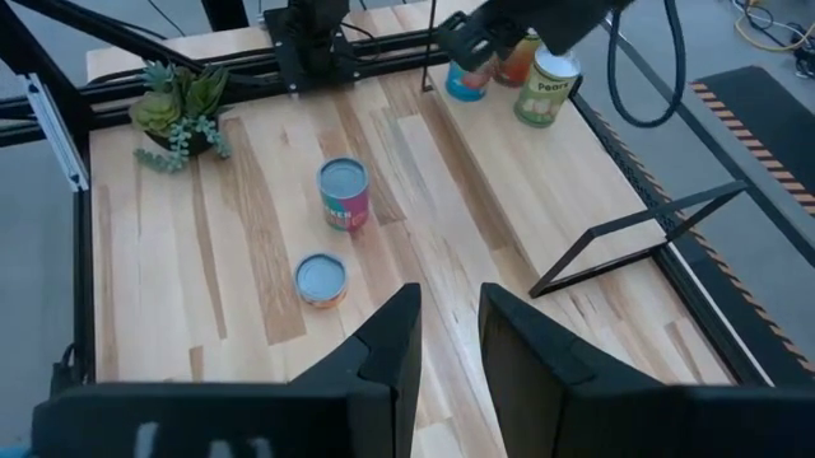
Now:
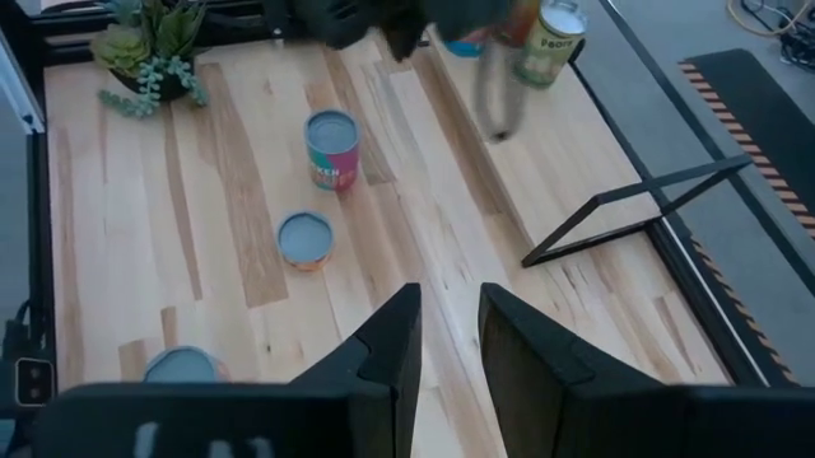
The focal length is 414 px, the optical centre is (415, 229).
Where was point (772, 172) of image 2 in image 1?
[797, 187]
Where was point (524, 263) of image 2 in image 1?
[531, 294]
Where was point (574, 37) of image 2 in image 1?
[569, 80]
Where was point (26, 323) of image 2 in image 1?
[70, 365]
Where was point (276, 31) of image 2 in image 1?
[292, 86]
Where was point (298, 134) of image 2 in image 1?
[312, 180]
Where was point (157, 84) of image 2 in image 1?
[186, 142]
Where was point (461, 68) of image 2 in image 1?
[464, 111]
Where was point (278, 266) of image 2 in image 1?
[296, 305]
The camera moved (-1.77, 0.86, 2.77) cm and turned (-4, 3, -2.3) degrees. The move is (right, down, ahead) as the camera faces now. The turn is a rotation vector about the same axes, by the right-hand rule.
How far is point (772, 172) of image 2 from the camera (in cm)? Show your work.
Match in image 1: (797, 187)
Lens distortion: small
Without the rotation = (797, 187) rotated by (4, -3, 2.3) degrees = (763, 175)
Parallax in x = 763 - 772 = -9 px, too small to triangulate
Depth ≈ 189.5 cm
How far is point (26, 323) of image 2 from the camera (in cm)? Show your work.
Match in image 1: (70, 365)
Lens distortion: small
Without the rotation = (70, 365) rotated by (4, -3, 2.3) degrees = (34, 325)
Parallax in x = 34 - 26 = 8 px, too small to triangulate
Depth ≈ 41.1 cm
